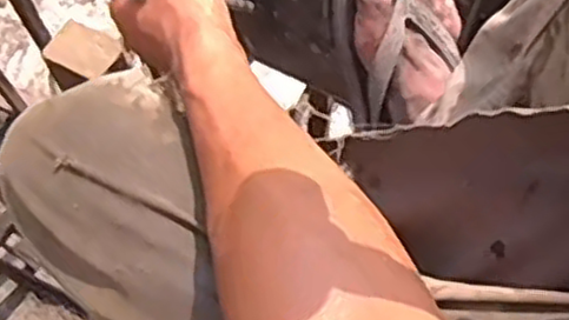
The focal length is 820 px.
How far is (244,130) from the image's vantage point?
417 mm

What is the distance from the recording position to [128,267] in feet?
1.36

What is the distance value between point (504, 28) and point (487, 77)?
3.9cm

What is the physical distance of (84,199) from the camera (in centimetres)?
43.2

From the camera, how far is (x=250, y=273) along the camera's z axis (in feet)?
1.15

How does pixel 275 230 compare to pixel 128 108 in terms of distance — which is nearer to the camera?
pixel 275 230

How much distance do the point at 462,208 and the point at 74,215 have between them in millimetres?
211

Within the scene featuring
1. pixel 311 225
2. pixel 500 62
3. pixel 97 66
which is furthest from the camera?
pixel 97 66

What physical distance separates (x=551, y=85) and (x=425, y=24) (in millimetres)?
180

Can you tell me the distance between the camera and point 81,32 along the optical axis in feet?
2.50

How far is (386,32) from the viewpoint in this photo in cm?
62.7

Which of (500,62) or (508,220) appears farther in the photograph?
(500,62)

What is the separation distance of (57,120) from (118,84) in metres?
0.04

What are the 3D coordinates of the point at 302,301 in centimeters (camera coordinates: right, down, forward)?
(0.7, 5.8, 33.7)

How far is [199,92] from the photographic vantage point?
44.0 centimetres

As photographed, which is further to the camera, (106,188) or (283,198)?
(106,188)

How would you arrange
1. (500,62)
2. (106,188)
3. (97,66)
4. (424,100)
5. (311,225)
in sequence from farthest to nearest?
(97,66)
(424,100)
(500,62)
(106,188)
(311,225)

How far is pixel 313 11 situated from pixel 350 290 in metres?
0.60

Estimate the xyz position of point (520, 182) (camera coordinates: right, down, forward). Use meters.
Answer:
(0.125, 0.012, 0.437)

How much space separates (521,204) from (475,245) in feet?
0.12

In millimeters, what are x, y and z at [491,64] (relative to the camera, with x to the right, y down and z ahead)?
(140, -65, 552)

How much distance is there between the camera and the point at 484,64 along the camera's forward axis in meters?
0.56

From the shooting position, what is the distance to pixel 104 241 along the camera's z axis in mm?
421
